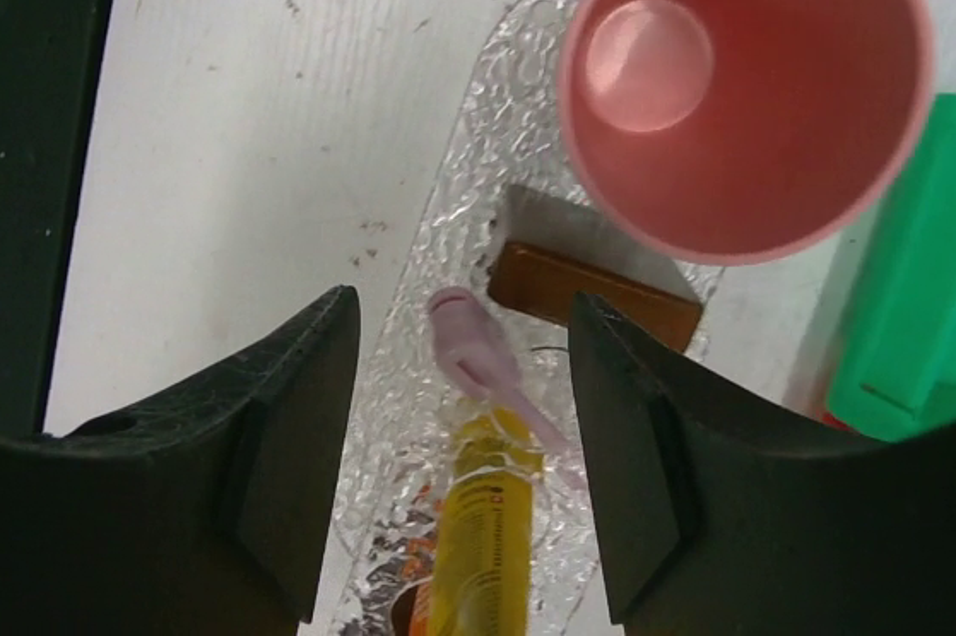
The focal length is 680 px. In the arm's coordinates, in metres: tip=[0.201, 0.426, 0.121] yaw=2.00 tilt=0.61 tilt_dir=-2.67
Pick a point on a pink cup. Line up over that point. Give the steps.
Pink cup: pixel (744, 72)
Where the gripper would land: (474, 195)
Gap right in the image ≈ 0.091 m
Gap up in the image ≈ 0.049 m
Image right, in the arm's axes = (cos(yaw), sin(yaw)) = (cos(2.00), sin(2.00)) = (-0.416, 0.909)
Image up, in the arm's axes = (-sin(yaw), cos(yaw)) = (-0.909, -0.416)
Move = gap right × image right + gap up × image up = 0.091 × (-0.416, 0.909) + 0.049 × (-0.909, -0.416) = (-0.082, 0.062) m
Target = tip + move = (0.201, 0.426) + (-0.082, 0.062) = (0.119, 0.488) m
Length of the move = √((-0.082)² + 0.062²) = 0.103 m
Lined up already (within 0.02 m)? 0.103 ≥ 0.02, so no
